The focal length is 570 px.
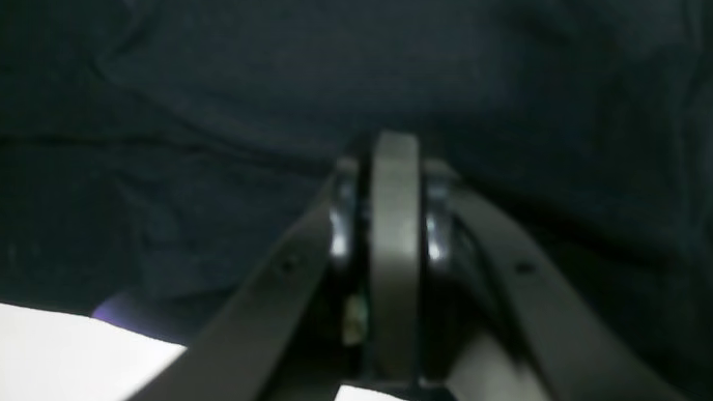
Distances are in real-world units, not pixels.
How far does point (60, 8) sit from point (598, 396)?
0.224m

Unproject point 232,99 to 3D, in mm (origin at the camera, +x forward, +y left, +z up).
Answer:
(188, 39, 32)

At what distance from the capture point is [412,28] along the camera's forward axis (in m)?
0.171

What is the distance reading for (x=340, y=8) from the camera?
17.8cm

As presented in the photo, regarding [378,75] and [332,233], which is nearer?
[332,233]

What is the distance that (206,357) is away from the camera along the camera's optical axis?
2.68 inches

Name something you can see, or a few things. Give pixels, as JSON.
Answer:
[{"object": "shirt", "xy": [465, 8]}]

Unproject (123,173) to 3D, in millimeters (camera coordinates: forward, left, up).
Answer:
(207, 80, 9)

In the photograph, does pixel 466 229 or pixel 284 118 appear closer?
pixel 466 229

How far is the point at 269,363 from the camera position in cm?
6.7

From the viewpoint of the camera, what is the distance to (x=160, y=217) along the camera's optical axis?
0.200 metres

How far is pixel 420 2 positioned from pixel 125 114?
0.353ft

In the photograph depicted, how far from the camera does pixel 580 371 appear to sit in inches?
2.46

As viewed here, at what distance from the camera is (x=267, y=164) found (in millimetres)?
189

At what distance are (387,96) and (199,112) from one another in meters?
0.062

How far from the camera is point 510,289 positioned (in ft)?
0.253

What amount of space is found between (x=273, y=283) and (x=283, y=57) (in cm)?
11.6

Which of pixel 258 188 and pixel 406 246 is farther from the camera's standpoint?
pixel 258 188
